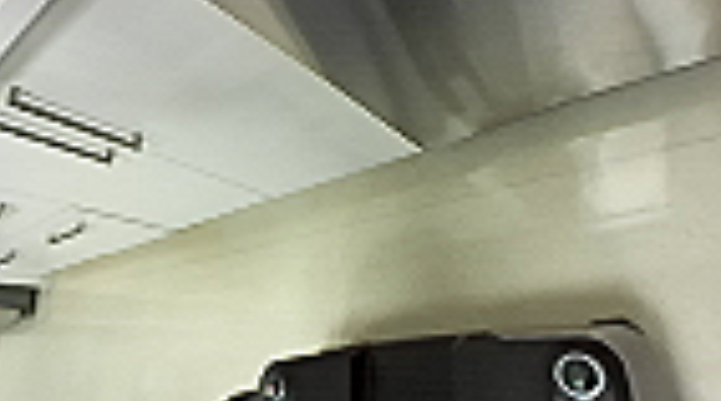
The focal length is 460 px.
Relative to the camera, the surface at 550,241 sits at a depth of 93.7 centimetres.
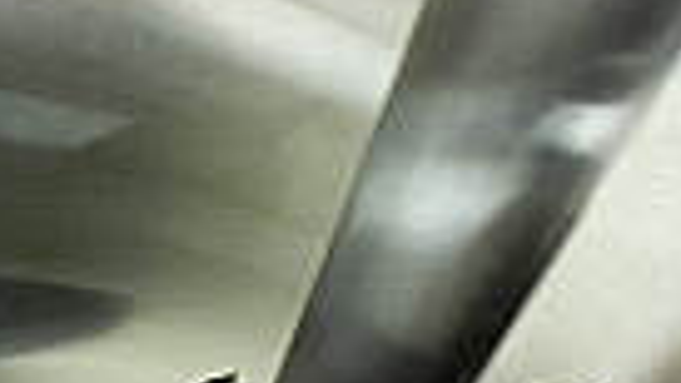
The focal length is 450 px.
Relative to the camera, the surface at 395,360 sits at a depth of 11.0 centimetres.
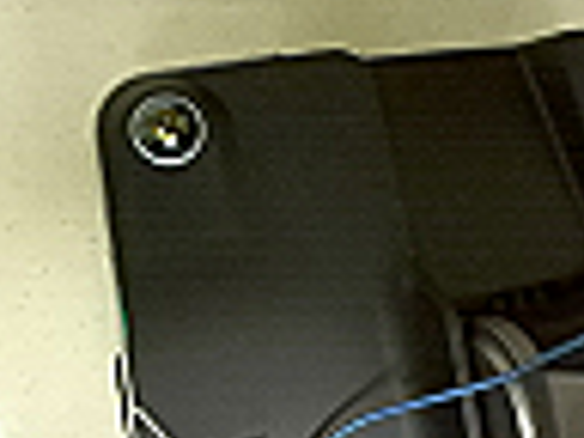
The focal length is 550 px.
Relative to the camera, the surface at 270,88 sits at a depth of 45.5 centimetres.
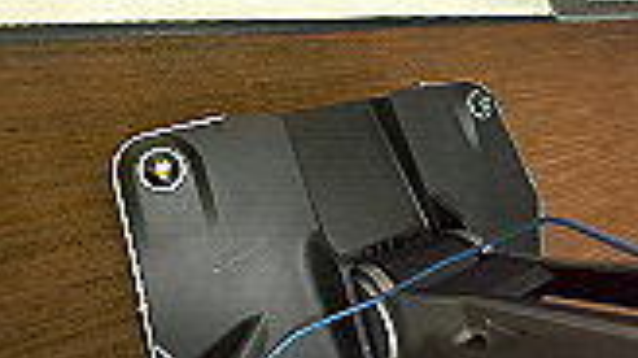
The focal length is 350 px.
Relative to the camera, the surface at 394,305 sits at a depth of 37.4 centimetres.
